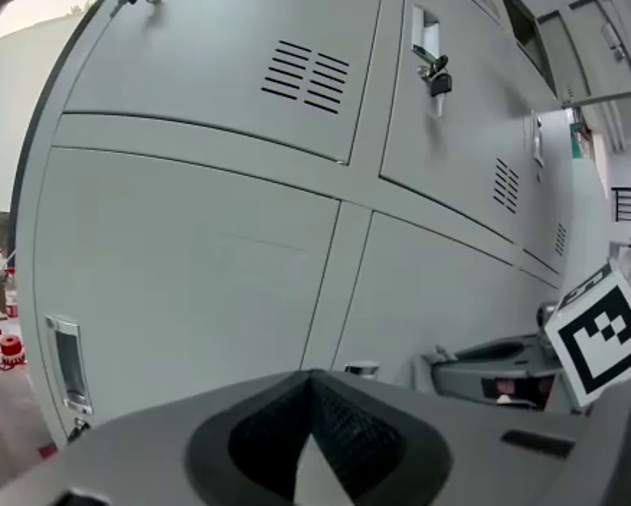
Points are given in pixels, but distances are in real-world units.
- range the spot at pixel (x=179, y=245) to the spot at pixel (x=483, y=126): 0.366 metres
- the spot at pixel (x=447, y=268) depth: 0.219 metres
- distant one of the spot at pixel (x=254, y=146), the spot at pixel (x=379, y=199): The spot at pixel (x=379, y=199)
